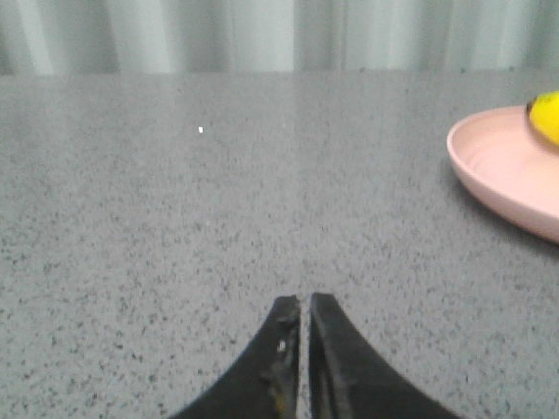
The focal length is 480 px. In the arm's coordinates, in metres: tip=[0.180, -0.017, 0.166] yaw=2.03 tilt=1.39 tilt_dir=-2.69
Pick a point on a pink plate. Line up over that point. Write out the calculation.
Pink plate: pixel (522, 181)
Going straight down, the gripper lands: below the image
Gap right in the image ≈ 0.152 m
Gap up in the image ≈ 0.207 m
Image right, in the arm's axes = (cos(yaw), sin(yaw)) = (cos(2.03), sin(2.03)) = (-0.443, 0.896)
Image up, in the arm's axes = (-sin(yaw), cos(yaw)) = (-0.896, -0.443)
Move = gap right × image right + gap up × image up = 0.152 × (-0.443, 0.896) + 0.207 × (-0.896, -0.443) = (-0.253, 0.044) m
Target = tip + move = (0.180, -0.017) + (-0.253, 0.044) = (-0.073, 0.027) m
Distance to move = √((-0.253)² + 0.044²) = 0.257 m
Already lined up (within 0.02 m)? 0.257 ≥ 0.02, so no
